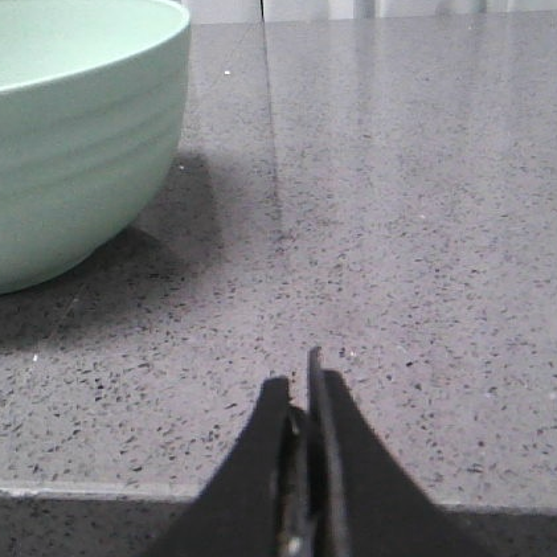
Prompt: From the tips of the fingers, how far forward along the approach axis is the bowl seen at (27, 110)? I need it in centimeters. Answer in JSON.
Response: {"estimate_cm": 10.3}

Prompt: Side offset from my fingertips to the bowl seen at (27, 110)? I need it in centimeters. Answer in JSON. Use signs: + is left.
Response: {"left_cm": 8.5}

